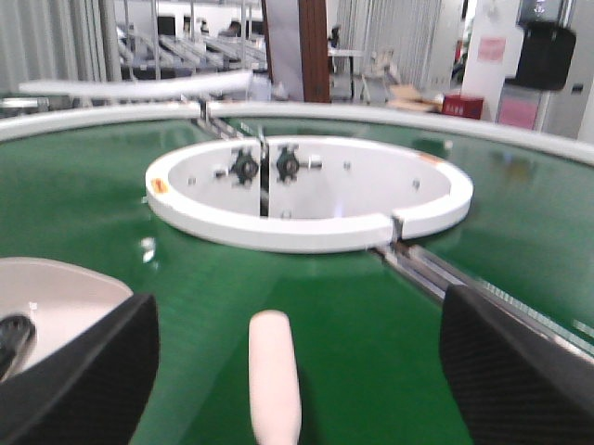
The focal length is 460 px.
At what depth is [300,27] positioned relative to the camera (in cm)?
200.2

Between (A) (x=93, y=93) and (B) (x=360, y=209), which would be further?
(A) (x=93, y=93)

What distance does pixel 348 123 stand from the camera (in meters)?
1.635

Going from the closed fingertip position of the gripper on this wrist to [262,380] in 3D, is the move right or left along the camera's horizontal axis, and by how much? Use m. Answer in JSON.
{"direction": "left", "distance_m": 0.029}

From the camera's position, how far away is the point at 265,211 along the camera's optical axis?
121.5 centimetres

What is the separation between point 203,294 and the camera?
572 mm

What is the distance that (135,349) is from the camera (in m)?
0.093

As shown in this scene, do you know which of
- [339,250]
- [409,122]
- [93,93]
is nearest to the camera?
[339,250]

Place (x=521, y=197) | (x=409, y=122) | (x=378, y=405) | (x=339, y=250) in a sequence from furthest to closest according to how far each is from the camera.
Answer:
(x=409, y=122) → (x=521, y=197) → (x=339, y=250) → (x=378, y=405)

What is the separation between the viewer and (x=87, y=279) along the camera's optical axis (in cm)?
53.2

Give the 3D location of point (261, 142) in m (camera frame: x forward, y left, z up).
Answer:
(1.152, 0.094, 0.162)

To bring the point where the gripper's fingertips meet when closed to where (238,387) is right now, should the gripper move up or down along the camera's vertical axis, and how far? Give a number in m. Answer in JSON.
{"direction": "down", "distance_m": 0.139}

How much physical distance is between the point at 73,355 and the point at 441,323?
0.263 feet

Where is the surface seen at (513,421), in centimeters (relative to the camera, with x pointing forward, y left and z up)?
(7.8, -3.6, -3.6)

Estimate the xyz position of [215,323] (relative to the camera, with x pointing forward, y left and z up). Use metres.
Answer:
(0.521, 0.094, -0.132)

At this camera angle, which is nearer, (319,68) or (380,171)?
(380,171)

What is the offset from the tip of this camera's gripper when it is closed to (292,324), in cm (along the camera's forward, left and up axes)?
(40.6, 0.7, -10.5)

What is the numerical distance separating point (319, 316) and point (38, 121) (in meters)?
1.080

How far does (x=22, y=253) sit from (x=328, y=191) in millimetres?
738

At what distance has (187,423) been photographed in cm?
39.1

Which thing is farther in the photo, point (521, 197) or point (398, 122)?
point (398, 122)

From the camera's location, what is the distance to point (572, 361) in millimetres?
85

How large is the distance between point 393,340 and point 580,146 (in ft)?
3.627

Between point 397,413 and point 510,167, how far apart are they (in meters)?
0.945

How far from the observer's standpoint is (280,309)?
552mm

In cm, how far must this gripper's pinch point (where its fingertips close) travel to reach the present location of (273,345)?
30.0

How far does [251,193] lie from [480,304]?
3.513ft
